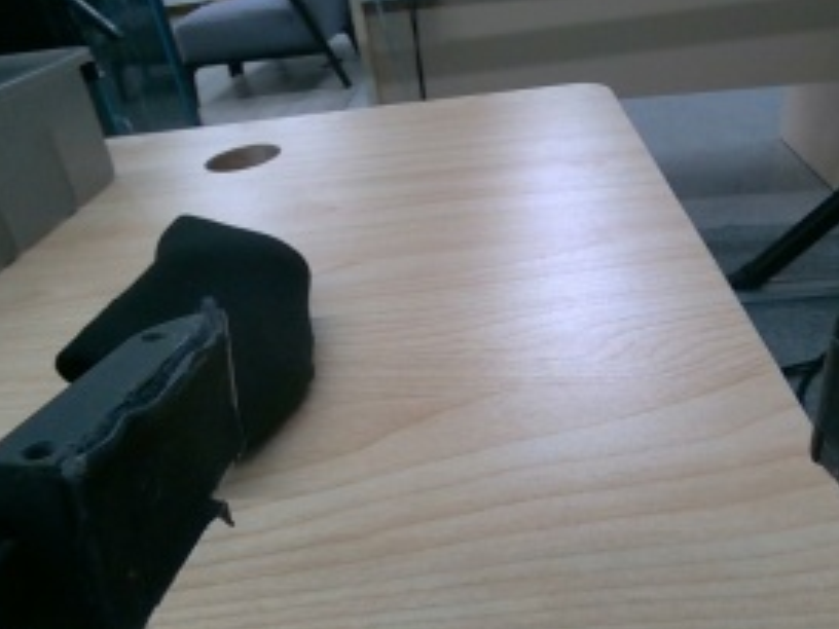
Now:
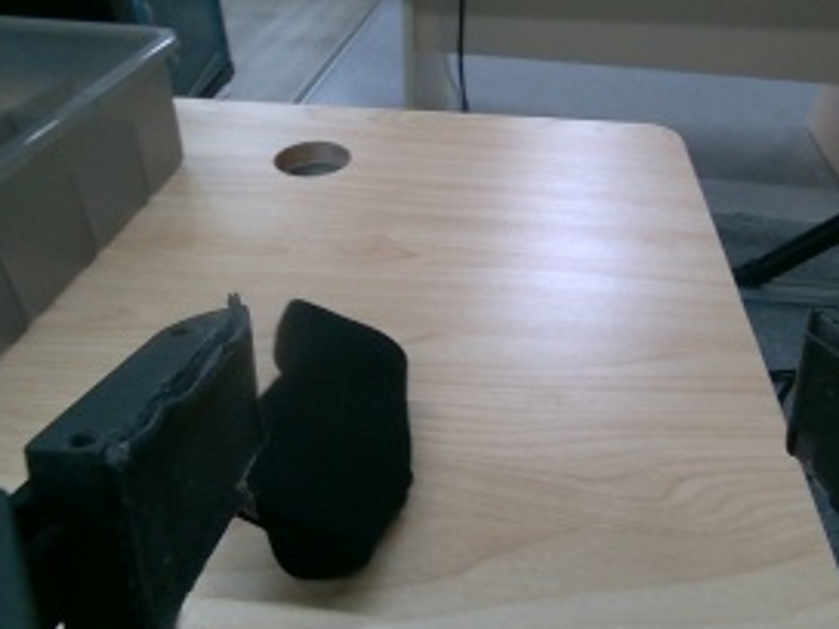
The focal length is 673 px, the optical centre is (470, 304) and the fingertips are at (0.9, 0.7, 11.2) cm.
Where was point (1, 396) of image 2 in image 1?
out of view
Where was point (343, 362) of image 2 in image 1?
[229, 254]
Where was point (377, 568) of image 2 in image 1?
[271, 453]
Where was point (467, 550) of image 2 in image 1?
[373, 426]
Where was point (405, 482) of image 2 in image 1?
[306, 378]
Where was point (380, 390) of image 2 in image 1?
[275, 284]
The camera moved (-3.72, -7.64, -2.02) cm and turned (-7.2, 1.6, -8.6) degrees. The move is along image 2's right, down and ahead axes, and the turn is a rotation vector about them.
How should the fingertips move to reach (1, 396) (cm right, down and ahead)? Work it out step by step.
In image 1: out of view, so can't triangulate
Estimated depth: about 27.4 cm
Right of the camera: about -19.3 cm
Down from the camera: about 3.8 cm
From the fingertips = (right, down, depth) - fingertips = (-19.3, 3.8, 27.4) - (0.9, 0.7, 11.2) = (-20.2, 3.1, 16.2) cm
Would closing now pinch that exact spot? no
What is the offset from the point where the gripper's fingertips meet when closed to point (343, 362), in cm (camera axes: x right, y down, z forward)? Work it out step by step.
In image 1: (229, 254)
Lens distortion: small
Corrected for the turn = (229, 254) rotated by (7.2, -1.6, 8.6) degrees = (219, 129)
Parallax in y = 129 - 362 = -233 px
Pixels from centre = 129 - 304 = -175 px
Depth = (focal length * move down - pixels from centre * move ahead) / parallax = (673 * (-7.64) - (-175) * (-2.02)) / (-233) = (-5141.72 - 353.5) / (-233) = -5495.22 / (-233) = 23.6 cm
Right of the camera = (x - centre x) * depth / focal length = (343 - 470) * 23.6 / 673 = -4.5 cm
Down from the camera = (y - centre y) * depth / focal length = (362 - 304) * 23.6 / 673 = 2.0 cm
From the fingertips = (right, down, depth) - fingertips = (-4.5, 2.0, 23.6) - (0.9, 0.7, 11.2) = (-5.4, 1.3, 12.4) cm
Would closing now pinch that exact spot? no
